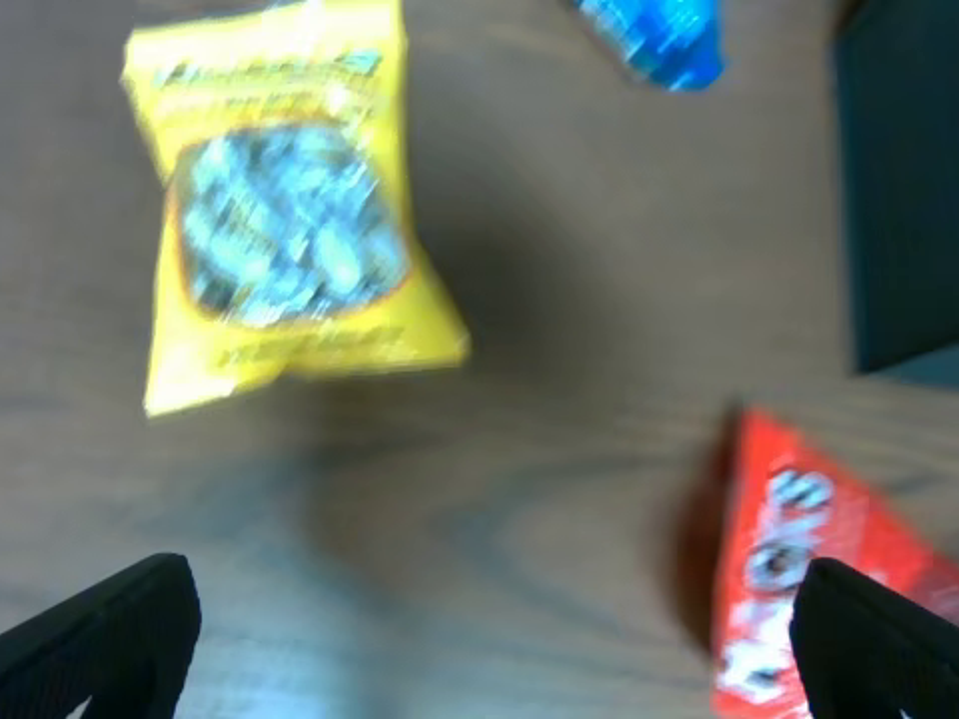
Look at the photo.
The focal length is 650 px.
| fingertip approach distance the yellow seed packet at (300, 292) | 14.4 centimeters. |
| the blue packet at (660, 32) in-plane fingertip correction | 7.6 centimeters to the right, then 7.7 centimeters up. |
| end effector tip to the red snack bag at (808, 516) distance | 18.9 centimeters. |
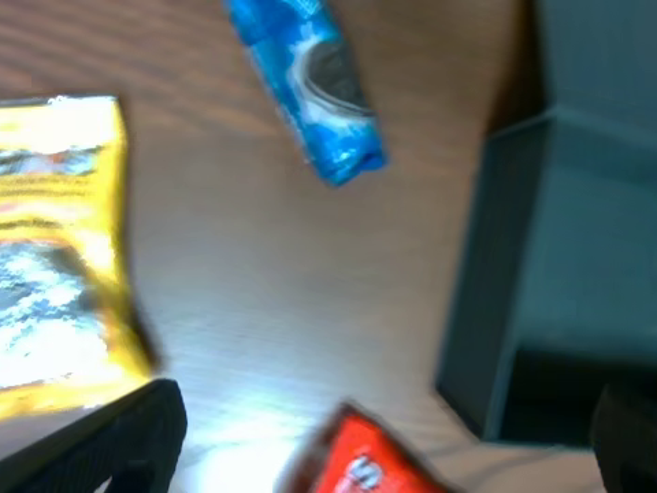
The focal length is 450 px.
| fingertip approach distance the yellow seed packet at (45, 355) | 10.8 centimeters. |
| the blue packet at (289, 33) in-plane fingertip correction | 5.1 centimeters to the left, then 7.1 centimeters up. |
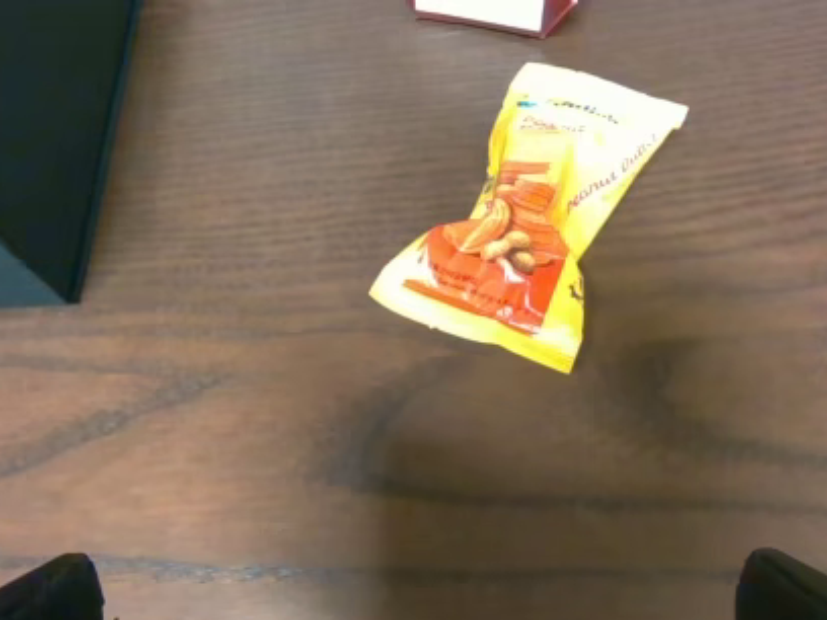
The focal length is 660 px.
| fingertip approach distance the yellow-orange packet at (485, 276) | 11.8 centimeters. |
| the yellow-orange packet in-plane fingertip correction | 2.2 centimeters to the right, then 1.3 centimeters up. |
